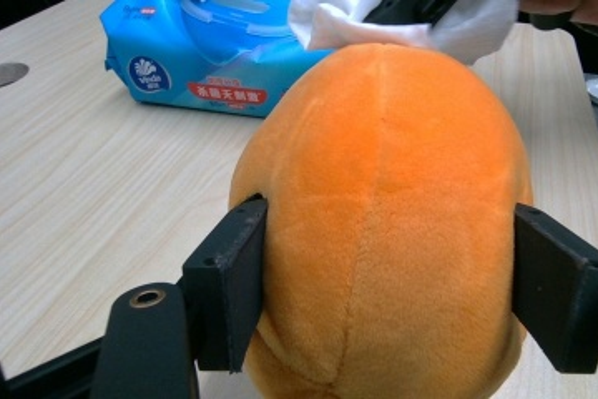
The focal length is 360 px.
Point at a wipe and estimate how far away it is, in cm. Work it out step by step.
Location: (469, 34)
Endpoints: (293, 31), (509, 31)
Size in the image = 509 - 293 = 216 px
Physical size ~ 8.7 cm
Depth = focal length * physical size / size in the image = 360 * 8.7 / 216 = 14.5 cm
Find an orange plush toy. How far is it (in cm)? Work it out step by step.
Location: (382, 160)
Endpoints: (268, 221), (512, 221)
Size in the image = 512 - 268 = 244 px
Physical size ~ 5.7 cm
Depth = focal length * physical size / size in the image = 360 * 5.7 / 244 = 8.4 cm
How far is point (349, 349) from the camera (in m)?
0.073
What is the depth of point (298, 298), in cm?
7.6
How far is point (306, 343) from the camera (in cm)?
7.5
